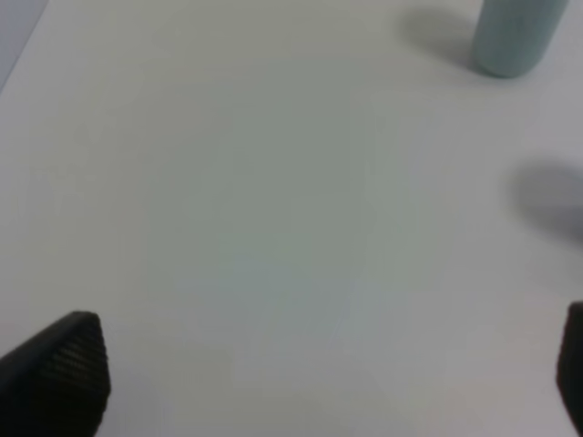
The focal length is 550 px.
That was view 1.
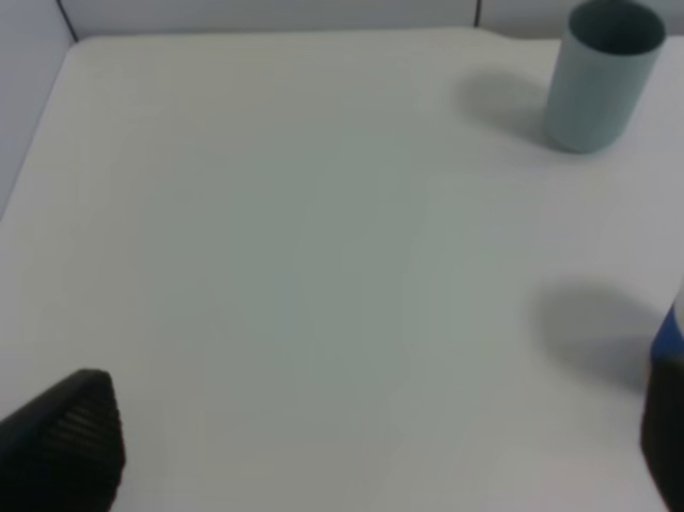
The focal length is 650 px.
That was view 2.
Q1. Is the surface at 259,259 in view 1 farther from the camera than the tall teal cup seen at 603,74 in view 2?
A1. no

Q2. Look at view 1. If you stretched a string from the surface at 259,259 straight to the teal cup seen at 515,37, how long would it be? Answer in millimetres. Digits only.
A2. 249

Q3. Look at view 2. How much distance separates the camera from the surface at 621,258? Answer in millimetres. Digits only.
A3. 459

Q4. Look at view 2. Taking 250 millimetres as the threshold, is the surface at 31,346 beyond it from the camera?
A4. yes

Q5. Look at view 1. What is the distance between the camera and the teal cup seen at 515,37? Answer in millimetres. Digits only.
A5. 409

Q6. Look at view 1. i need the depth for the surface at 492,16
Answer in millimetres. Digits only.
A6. 408

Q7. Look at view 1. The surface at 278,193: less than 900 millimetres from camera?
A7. yes

